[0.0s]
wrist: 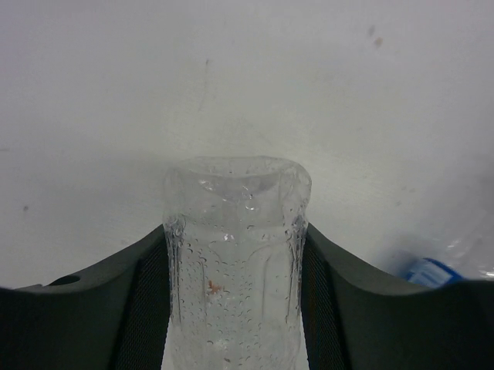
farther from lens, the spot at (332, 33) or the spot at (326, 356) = spot at (332, 33)
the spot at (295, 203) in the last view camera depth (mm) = 248
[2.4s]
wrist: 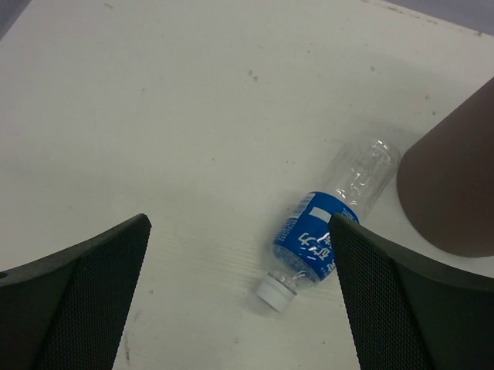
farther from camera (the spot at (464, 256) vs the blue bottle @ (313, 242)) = spot at (464, 256)
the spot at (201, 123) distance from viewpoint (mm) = 357
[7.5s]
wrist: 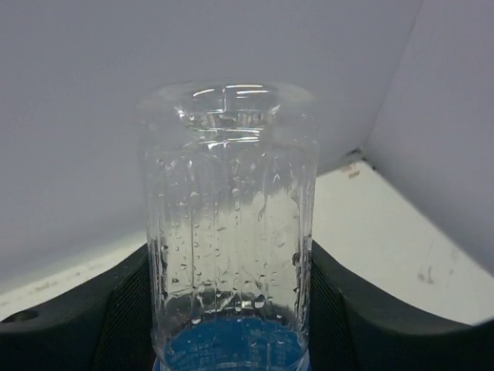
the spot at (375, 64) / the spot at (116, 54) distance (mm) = 424
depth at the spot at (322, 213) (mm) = 688
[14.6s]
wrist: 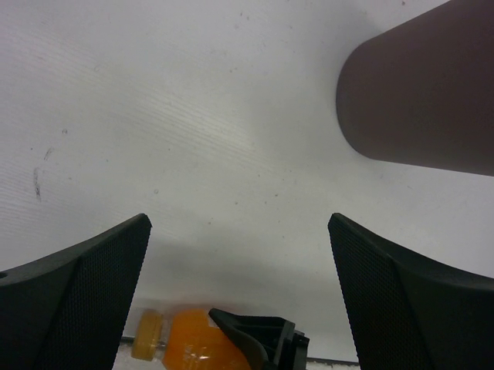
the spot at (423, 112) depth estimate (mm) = 266
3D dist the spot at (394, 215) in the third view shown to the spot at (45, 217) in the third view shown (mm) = 589
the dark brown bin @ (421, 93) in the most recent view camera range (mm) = 262
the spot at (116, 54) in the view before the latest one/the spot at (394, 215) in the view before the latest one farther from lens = spot at (394, 215) in the view before the latest one
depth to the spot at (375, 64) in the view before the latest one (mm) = 623
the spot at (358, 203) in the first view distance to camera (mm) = 256
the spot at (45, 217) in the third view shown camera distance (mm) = 470
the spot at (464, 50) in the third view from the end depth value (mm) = 486
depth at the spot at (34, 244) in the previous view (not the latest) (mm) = 487
